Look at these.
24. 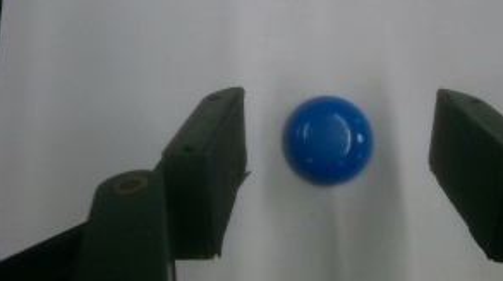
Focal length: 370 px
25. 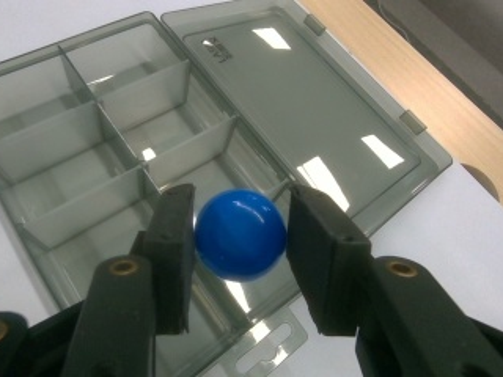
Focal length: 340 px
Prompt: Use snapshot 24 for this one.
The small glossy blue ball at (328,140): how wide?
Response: That'd be about 2.9 centimetres.

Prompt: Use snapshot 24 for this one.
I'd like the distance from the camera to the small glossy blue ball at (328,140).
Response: 12.2 centimetres or so.

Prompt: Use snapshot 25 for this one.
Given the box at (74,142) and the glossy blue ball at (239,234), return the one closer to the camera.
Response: The glossy blue ball, I think.

